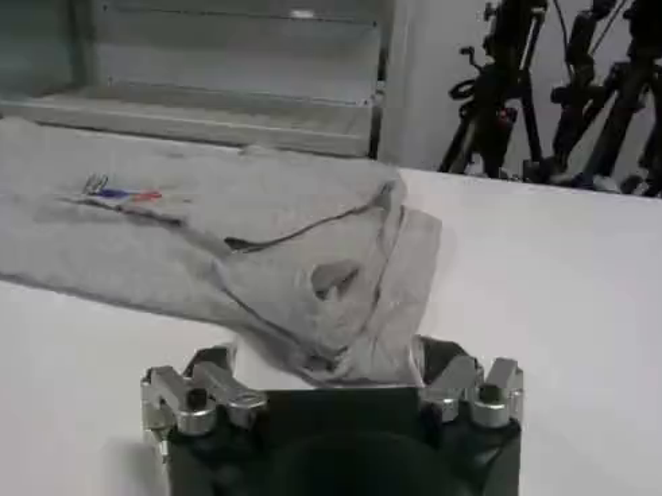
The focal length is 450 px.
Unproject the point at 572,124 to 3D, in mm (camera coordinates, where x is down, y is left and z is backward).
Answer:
(-258, -505, -949)

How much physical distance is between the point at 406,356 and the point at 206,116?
0.969 meters

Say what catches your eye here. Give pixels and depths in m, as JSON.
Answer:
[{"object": "shirt", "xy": [84, 229], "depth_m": 0.339}]

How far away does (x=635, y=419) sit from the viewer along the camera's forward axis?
0.703 ft

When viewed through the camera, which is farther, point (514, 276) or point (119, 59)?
point (119, 59)

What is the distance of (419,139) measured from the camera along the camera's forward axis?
1.353m

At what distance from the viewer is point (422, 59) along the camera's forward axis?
4.202 feet

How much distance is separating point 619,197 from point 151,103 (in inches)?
42.26

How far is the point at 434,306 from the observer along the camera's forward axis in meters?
0.287

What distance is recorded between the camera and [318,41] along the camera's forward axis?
3.986 ft

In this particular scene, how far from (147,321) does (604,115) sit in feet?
3.592

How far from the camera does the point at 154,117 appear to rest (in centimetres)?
100.5

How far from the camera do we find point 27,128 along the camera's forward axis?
59.8cm

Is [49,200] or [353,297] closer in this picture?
[353,297]

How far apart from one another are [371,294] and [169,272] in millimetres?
135

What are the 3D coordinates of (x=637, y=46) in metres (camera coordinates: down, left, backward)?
(-0.408, -0.620, -0.923)

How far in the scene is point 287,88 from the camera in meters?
1.284

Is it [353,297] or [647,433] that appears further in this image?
[353,297]
